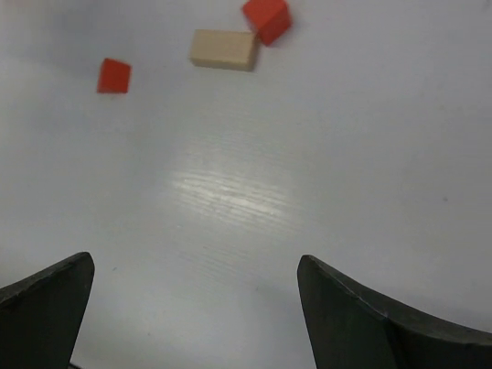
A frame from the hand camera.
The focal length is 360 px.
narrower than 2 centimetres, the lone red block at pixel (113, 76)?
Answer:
no
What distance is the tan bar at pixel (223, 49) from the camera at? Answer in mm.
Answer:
320 millimetres
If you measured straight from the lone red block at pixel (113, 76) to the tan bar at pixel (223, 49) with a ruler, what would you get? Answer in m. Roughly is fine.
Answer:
0.12 metres
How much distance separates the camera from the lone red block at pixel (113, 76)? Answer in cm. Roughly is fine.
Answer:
37 centimetres
